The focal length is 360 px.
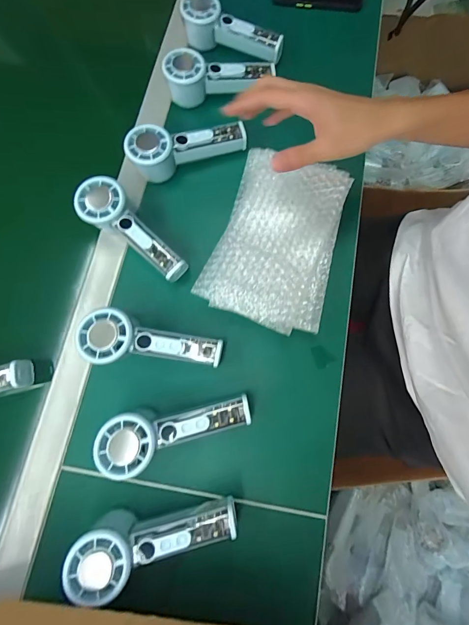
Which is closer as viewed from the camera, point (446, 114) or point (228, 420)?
point (446, 114)

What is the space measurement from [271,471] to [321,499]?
2.44 inches

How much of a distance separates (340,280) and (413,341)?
11.4cm

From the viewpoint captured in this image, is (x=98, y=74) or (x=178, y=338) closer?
(x=178, y=338)

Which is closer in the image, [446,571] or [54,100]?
[446,571]

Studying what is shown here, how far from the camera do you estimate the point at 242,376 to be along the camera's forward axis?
469mm

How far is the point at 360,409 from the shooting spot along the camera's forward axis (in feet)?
1.716

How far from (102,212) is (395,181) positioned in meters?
0.711

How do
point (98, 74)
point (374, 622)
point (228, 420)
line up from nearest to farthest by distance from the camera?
point (228, 420) < point (374, 622) < point (98, 74)

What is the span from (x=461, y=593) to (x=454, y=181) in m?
0.844

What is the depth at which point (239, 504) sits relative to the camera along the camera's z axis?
44.0cm

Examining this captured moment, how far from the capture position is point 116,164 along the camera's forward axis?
1.107 meters

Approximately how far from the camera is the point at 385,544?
2.378ft

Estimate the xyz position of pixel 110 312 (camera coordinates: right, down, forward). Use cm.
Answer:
(-13.1, -1.0, 41.4)

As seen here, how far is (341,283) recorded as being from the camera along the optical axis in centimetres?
46.2

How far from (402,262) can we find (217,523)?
38.1 cm

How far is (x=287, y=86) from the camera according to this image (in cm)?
30.2

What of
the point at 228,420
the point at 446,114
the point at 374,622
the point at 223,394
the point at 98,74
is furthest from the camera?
the point at 98,74

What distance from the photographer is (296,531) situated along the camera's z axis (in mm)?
428

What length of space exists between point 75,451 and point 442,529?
65.5cm

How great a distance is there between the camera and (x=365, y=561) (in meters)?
0.711

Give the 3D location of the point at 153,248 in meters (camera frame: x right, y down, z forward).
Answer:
(-0.096, -0.085, 0.436)

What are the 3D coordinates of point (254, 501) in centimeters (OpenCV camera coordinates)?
(2.7, 19.5, 44.2)
